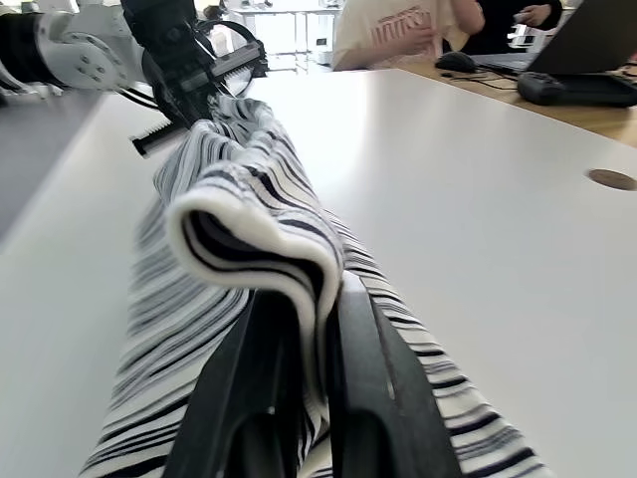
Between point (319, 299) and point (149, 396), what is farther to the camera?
point (149, 396)

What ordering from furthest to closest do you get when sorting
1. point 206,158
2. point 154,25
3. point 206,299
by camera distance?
1. point 154,25
2. point 206,299
3. point 206,158

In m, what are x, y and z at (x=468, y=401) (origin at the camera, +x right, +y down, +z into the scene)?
(0.071, 0.067, 0.142)

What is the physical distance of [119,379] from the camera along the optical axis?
153mm

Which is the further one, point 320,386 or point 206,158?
point 206,158

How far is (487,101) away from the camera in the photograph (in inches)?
21.28

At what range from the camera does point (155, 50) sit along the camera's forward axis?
0.785 ft

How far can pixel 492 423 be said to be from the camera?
0.441 ft

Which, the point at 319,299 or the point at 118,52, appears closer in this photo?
the point at 319,299

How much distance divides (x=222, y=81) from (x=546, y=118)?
19.16 inches

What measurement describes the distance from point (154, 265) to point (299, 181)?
0.161 m

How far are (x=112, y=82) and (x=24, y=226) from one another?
0.163 metres

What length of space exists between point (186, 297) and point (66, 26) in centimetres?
30.5

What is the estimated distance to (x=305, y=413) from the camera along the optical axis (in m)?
0.070

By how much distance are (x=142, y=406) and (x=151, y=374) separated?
15mm

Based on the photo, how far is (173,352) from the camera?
15.8cm

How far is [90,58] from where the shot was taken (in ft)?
0.928

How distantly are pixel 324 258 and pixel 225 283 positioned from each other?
22 millimetres

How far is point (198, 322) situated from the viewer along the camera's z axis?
6.59 inches

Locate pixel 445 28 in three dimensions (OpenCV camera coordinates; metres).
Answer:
(0.407, -0.723, 0.950)

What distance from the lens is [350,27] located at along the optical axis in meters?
0.965

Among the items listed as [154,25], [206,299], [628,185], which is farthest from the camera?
[628,185]

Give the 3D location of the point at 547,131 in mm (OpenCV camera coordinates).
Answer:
(325, -177, 423)
